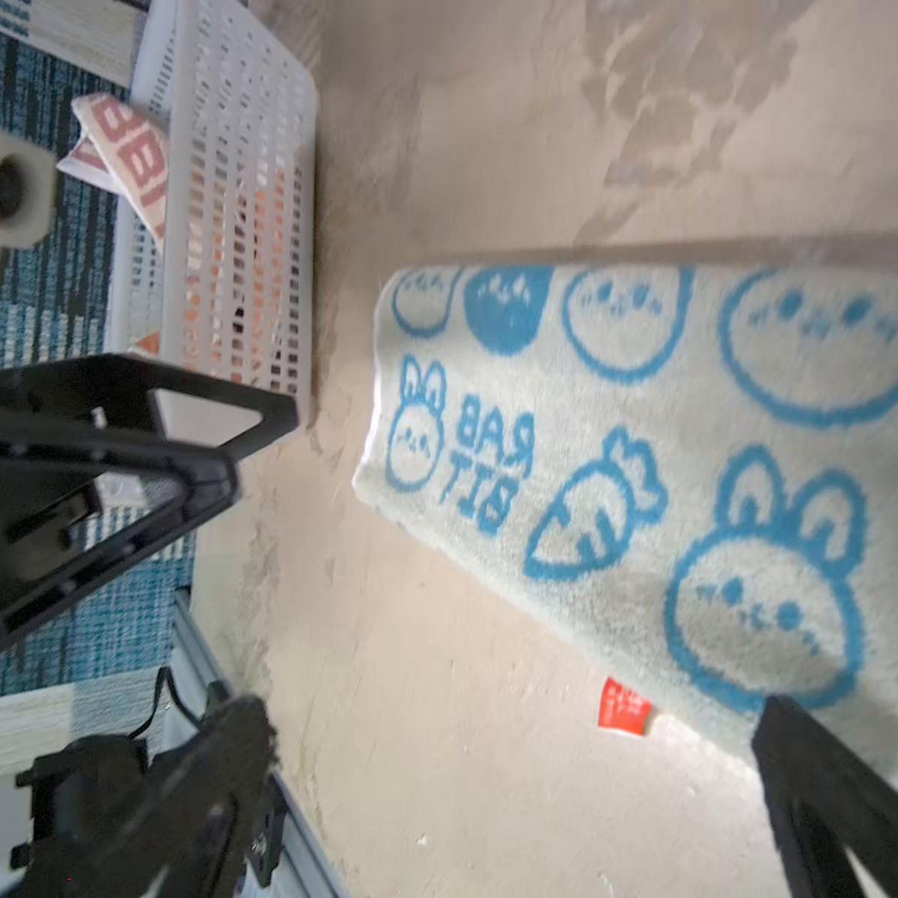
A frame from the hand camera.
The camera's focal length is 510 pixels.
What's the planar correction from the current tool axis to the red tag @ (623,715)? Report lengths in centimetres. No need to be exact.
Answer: Right: 4 centimetres, down: 8 centimetres
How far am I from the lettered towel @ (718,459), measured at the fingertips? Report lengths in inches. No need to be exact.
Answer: About 4 inches
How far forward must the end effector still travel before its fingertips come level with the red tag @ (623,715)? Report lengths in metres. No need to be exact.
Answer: About 0.06 metres
